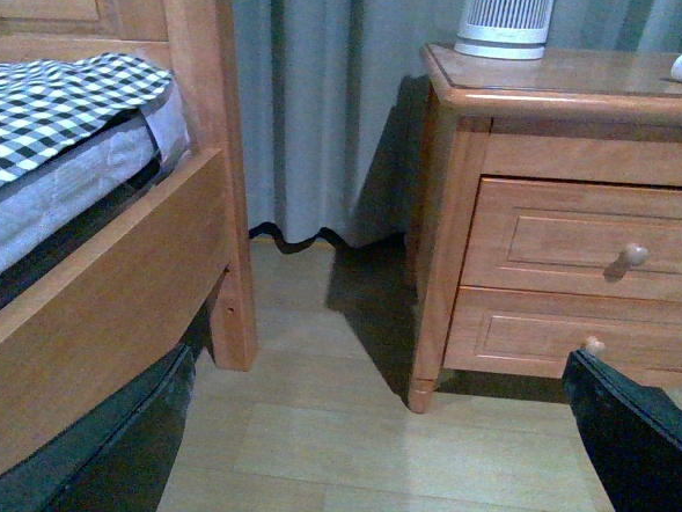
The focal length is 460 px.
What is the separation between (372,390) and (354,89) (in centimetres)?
57.5

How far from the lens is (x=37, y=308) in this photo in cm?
27.5

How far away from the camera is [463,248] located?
0.540m

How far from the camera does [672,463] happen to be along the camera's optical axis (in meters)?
0.072

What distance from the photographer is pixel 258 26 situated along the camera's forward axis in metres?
0.885

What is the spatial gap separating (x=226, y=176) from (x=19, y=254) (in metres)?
0.324

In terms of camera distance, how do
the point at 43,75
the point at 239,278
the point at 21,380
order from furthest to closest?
the point at 239,278, the point at 43,75, the point at 21,380

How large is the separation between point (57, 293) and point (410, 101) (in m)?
0.788

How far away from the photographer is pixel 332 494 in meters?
0.595

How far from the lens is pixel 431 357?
640 millimetres

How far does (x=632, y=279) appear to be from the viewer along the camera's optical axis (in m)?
0.546

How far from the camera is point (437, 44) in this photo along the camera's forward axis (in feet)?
2.469

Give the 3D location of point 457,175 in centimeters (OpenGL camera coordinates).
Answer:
(12.4, 8.5, -49.6)

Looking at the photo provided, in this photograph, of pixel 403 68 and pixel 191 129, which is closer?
pixel 191 129

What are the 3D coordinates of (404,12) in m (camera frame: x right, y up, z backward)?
(0.115, 0.440, -0.844)

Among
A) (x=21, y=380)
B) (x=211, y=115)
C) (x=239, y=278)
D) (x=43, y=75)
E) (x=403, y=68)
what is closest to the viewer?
(x=21, y=380)

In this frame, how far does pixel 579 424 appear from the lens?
0.307 feet

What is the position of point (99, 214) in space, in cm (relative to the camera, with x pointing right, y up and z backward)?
(-20.3, 3.4, -38.5)

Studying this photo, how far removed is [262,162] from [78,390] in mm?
784

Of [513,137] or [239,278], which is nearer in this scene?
[513,137]

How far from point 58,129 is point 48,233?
8.2cm

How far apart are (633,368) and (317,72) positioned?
0.739m
